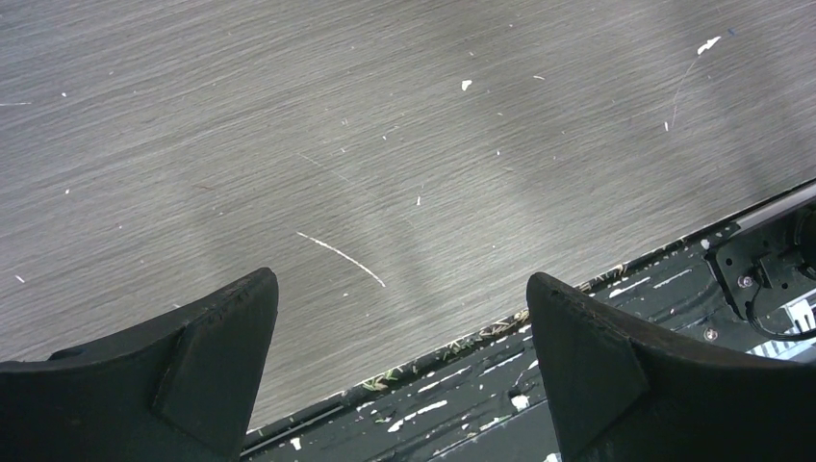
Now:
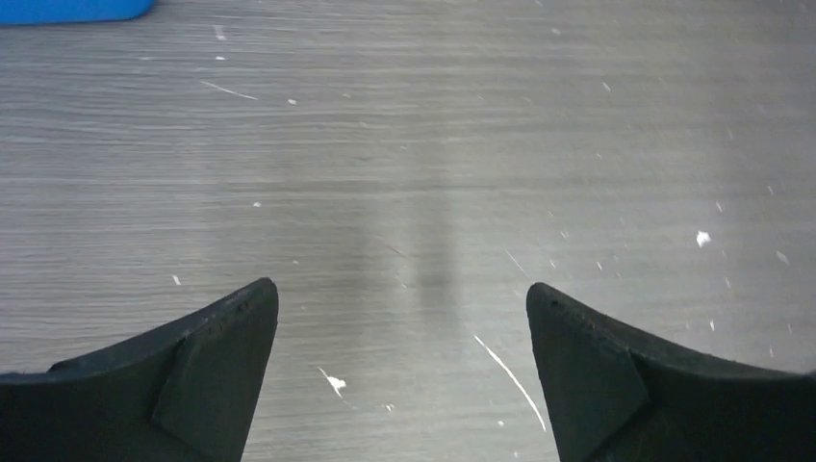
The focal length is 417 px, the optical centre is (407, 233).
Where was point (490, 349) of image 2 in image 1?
[314, 238]
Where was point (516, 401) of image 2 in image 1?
[352, 272]
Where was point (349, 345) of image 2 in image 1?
[192, 277]
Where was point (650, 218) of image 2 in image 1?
[413, 83]
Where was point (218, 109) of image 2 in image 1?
out of view
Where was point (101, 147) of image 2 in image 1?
out of view
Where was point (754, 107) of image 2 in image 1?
out of view
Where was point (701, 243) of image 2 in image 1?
[465, 89]
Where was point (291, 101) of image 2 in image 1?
[63, 95]
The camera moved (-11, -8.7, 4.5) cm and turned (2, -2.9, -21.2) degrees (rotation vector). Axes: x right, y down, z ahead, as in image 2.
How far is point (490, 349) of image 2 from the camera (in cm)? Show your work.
Match in image 1: (314, 238)
Lens distortion: small
Without the rotation = (314, 238) rotated by (-2, 2.9, 21.2) degrees = (337, 222)
Parallax in x = 337 - 490 = -153 px
Pixels from centre = 337 - 407 = -70 px
Depth = (focal length * move right - pixels from centre * move ahead) / parallax = (417 * (-11) - (-70) * 4.5) / (-153) = (-4587 - (-315)) / (-153) = -4272 / (-153) = 27.9 cm
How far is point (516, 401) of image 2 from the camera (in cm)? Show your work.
Match in image 1: (352, 272)
Lens distortion: small
Without the rotation = (352, 272) rotated by (-2, 2.9, 21.2) degrees = (360, 267)
Parallax in x = 360 - 516 = -156 px
Pixels from centre = 360 - 407 = -47 px
Depth = (focal length * move right - pixels from centre * move ahead) / parallax = (417 * (-11) - (-47) * 4.5) / (-156) = (-4587 - (-211.5)) / (-156) = -4375.5 / (-156) = 28.0 cm
